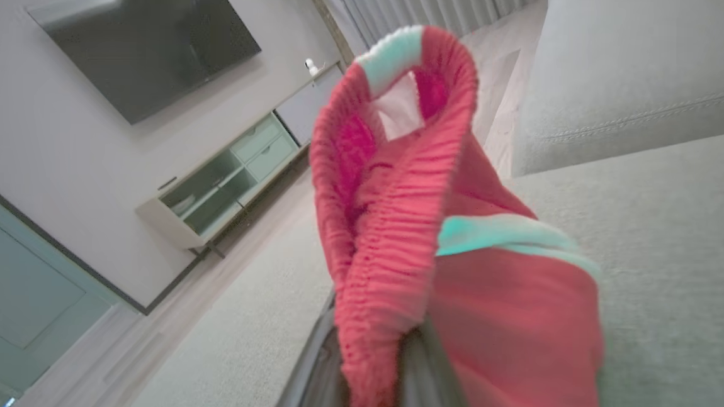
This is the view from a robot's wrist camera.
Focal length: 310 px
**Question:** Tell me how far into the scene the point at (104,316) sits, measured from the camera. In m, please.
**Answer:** 2.287 metres

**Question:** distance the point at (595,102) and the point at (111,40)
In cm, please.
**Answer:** 243.9 centimetres

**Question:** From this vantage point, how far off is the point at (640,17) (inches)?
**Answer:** 18.0 inches

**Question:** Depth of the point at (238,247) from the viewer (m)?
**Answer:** 1.857 metres

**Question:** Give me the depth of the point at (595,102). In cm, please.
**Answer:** 38.6 centimetres

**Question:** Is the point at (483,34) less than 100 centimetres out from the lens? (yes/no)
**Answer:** No

